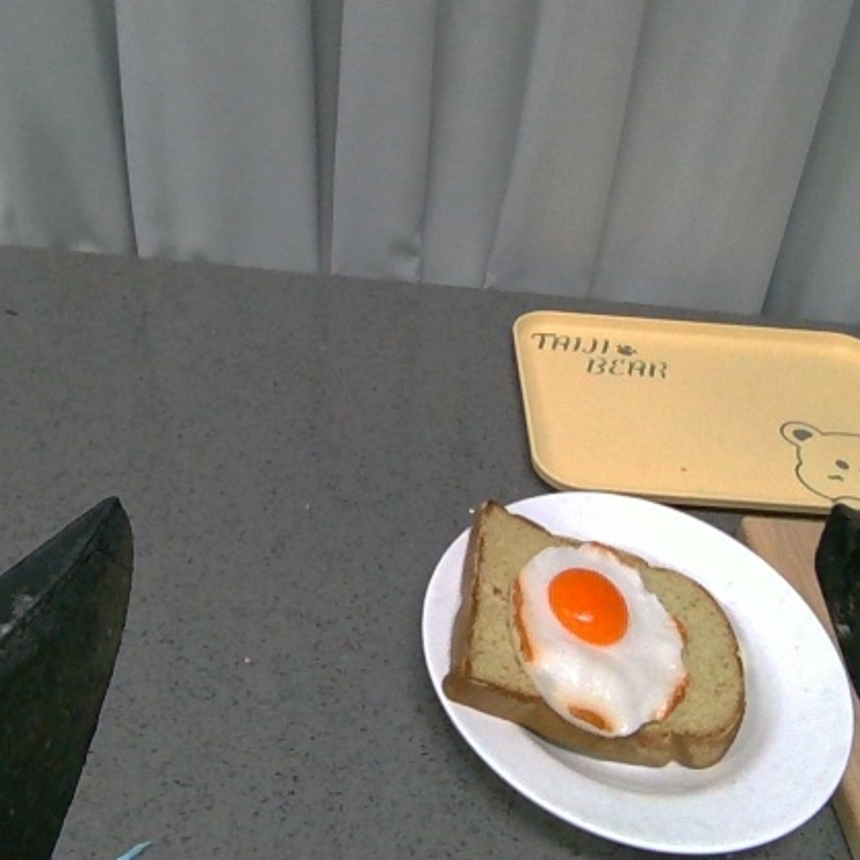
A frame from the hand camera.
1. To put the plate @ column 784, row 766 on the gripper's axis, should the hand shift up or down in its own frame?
Down.
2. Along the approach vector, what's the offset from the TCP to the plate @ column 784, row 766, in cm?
14.3 centimetres.
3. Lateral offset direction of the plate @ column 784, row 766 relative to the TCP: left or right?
Right.
